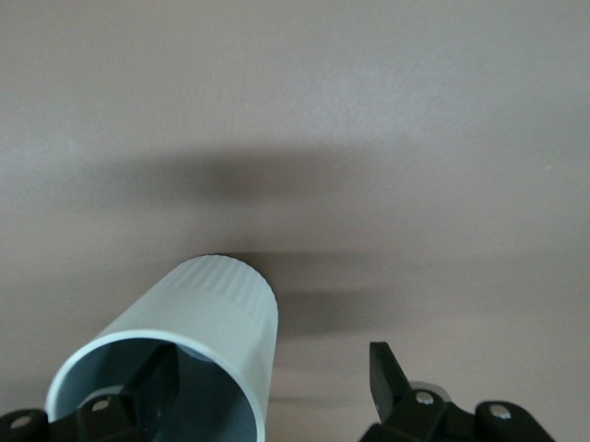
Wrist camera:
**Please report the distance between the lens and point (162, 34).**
About 19.3 cm.

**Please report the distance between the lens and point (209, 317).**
About 14.8 cm.

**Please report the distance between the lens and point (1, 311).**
About 23.6 cm.

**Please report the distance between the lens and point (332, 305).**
About 22.6 cm.

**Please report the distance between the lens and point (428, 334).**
About 22.8 cm.

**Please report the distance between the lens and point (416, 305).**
About 22.4 cm.

